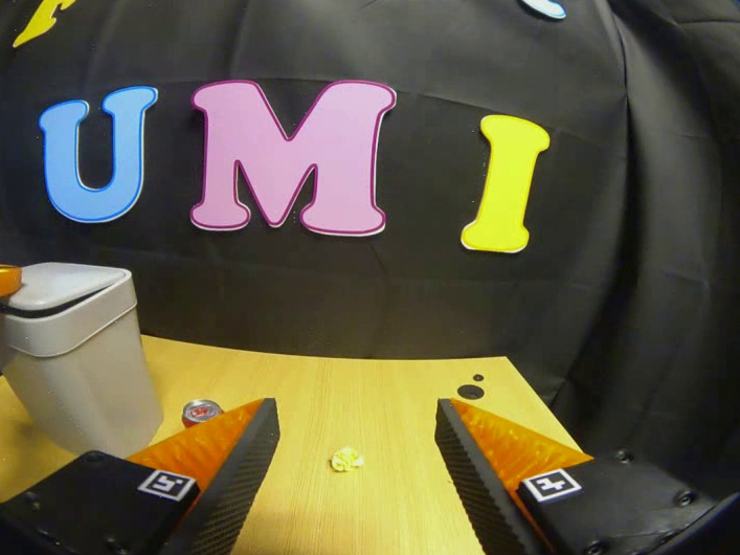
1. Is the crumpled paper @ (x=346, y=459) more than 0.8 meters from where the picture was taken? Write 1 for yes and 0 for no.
0
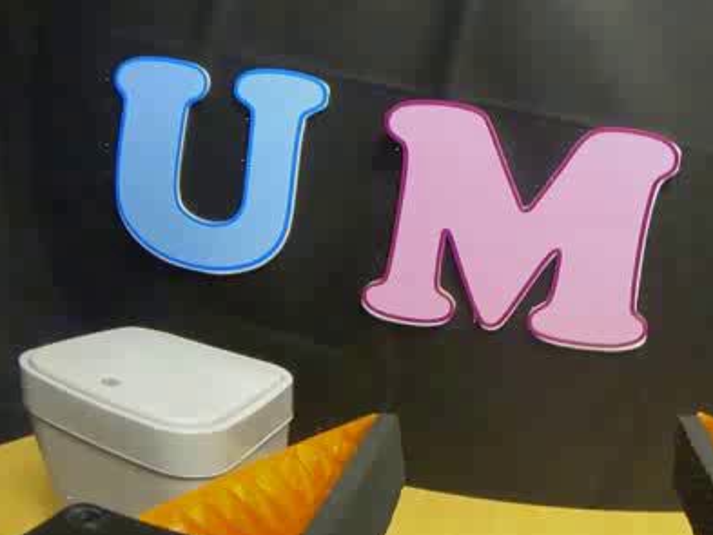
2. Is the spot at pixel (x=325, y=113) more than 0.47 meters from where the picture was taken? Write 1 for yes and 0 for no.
1
